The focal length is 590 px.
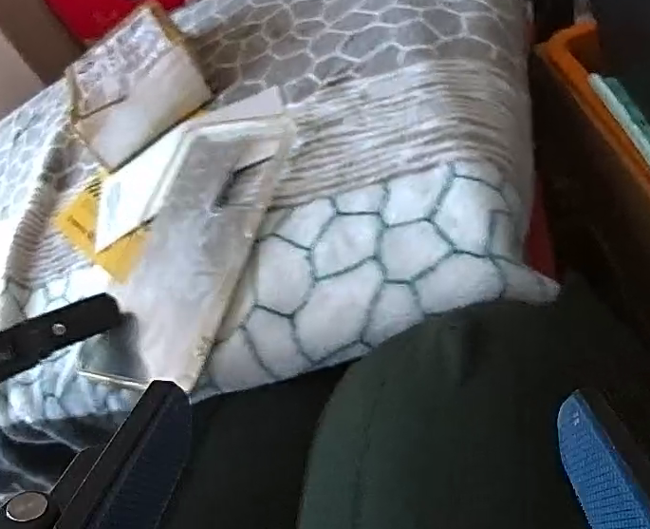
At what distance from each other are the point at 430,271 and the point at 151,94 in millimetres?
234

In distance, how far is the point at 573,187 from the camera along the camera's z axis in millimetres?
392

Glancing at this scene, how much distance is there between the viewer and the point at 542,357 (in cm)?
19.5

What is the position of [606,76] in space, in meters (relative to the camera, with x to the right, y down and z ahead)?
(0.179, -0.120, 0.329)

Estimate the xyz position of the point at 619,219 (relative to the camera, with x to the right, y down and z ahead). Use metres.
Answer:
(0.183, -0.027, 0.332)

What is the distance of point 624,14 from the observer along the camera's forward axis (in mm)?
260

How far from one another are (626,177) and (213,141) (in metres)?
0.24

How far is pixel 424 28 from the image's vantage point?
13.10 inches

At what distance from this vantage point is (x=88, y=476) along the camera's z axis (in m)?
0.08

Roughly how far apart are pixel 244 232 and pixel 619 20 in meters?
0.23

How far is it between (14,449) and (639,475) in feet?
1.06

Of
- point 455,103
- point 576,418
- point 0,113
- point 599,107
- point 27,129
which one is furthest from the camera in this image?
point 0,113

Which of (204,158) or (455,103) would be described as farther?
(204,158)

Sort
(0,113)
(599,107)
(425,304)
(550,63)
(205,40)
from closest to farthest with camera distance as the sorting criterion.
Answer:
(425,304) → (599,107) → (550,63) → (205,40) → (0,113)

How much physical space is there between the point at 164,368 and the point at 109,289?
0.258 ft

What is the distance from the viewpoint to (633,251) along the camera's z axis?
326 millimetres

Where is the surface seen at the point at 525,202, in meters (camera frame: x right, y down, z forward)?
(0.091, -0.028, 0.255)

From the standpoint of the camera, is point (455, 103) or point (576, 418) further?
point (455, 103)

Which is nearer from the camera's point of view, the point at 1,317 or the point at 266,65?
the point at 1,317

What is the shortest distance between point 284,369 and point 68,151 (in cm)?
30.7

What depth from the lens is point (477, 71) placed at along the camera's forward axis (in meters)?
0.30

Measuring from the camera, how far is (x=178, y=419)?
0.337 ft

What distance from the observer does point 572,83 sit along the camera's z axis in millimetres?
336
